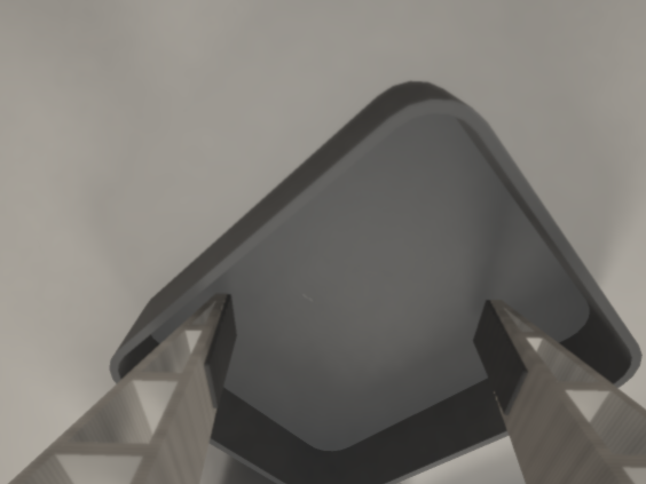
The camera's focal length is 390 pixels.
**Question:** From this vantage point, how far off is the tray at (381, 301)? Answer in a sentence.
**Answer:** I'd estimate 11 cm.

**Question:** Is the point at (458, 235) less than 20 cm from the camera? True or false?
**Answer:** true

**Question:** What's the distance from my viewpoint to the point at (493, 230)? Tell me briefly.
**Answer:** Estimated at 10 cm.

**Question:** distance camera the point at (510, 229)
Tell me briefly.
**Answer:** Somewhere near 10 cm.

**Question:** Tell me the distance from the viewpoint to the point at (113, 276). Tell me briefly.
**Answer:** Roughly 11 cm.

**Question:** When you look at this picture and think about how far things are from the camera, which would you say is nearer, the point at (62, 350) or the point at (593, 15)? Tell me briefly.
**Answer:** Closer: the point at (593, 15)

